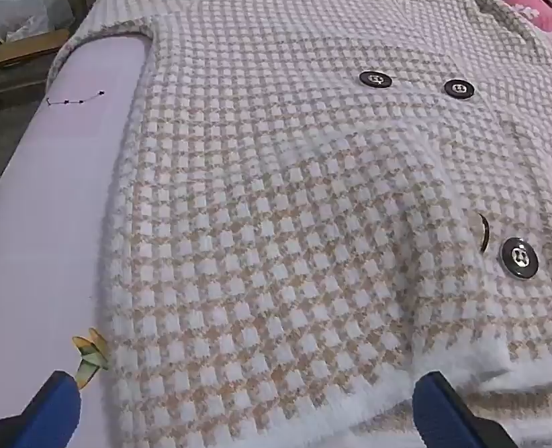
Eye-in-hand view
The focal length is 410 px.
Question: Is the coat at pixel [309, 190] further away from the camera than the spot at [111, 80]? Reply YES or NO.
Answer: NO

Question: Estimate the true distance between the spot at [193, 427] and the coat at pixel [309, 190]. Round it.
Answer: 14 cm

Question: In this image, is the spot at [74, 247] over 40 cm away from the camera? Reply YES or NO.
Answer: NO

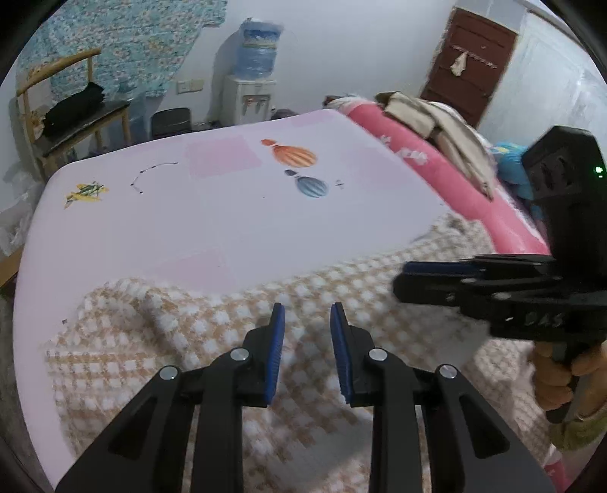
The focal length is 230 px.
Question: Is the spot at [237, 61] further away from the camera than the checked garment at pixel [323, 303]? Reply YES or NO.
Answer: YES

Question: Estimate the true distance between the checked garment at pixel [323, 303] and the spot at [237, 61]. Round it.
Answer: 138 cm

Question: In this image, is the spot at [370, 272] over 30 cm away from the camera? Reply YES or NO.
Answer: NO

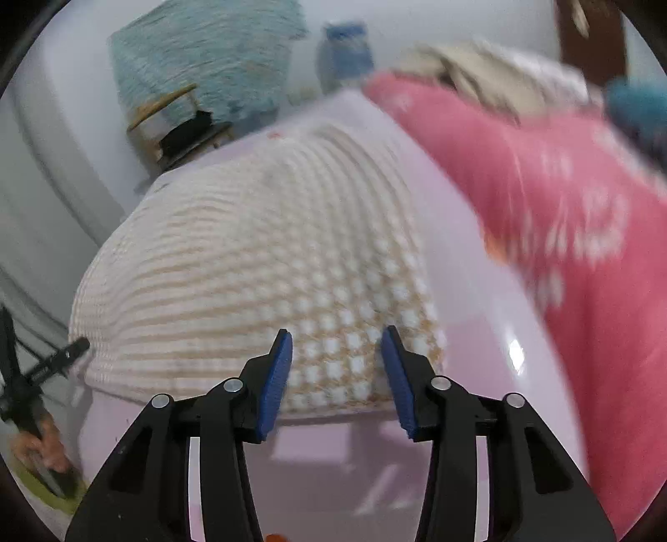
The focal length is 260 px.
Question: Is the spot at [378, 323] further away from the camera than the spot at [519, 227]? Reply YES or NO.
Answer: NO

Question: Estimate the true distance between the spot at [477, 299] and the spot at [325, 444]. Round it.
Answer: 13 cm

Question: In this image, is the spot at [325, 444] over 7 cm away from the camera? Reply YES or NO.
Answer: YES

